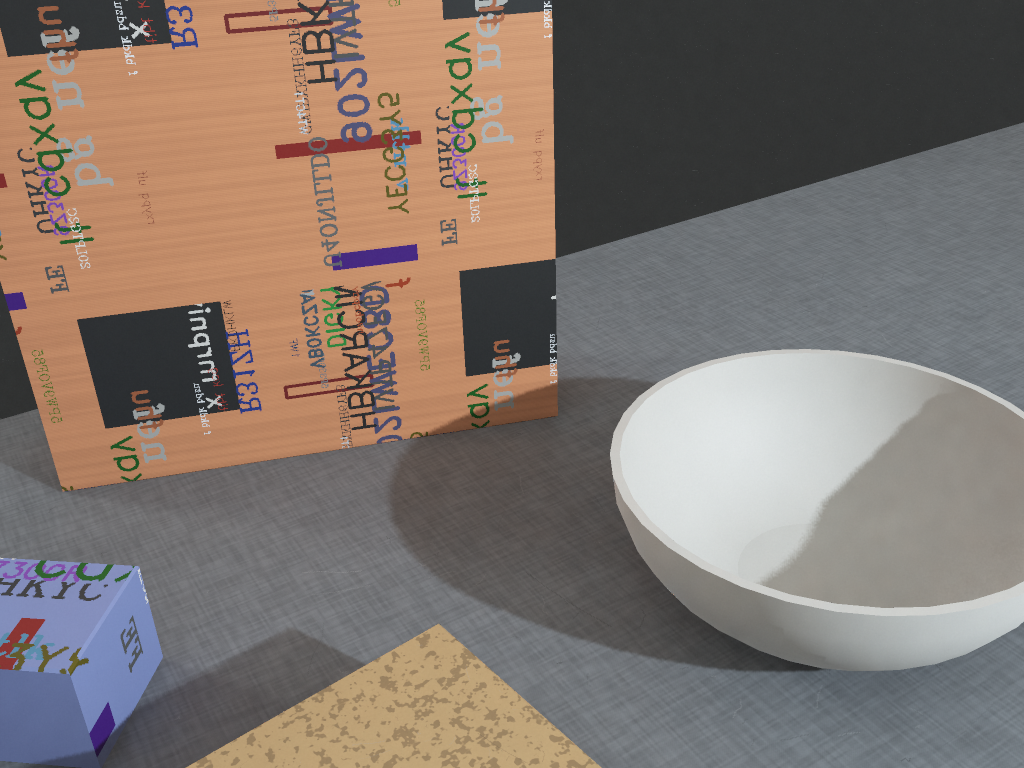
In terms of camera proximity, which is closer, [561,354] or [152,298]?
[152,298]

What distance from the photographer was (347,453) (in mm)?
432

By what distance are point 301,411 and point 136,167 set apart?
110 millimetres

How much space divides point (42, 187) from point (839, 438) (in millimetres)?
284

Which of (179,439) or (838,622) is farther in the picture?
(179,439)

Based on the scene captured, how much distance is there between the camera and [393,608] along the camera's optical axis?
0.354 meters

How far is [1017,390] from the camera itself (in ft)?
1.496

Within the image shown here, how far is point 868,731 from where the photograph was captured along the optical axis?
30.4cm

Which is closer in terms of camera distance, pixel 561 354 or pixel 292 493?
pixel 292 493

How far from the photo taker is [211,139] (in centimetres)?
36.3

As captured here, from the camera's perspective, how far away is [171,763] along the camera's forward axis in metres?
0.303

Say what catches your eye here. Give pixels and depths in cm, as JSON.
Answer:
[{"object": "bowl", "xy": [830, 505], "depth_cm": 38.4}]

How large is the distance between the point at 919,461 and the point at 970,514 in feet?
0.088

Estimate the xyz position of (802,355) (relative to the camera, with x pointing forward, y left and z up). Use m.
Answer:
(0.389, -0.103, 0.010)

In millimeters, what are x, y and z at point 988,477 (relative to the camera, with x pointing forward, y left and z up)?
(359, -156, -31)

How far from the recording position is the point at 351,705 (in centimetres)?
27.7

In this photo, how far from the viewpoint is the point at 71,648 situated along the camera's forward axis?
0.290 meters

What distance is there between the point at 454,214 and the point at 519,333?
0.057 metres
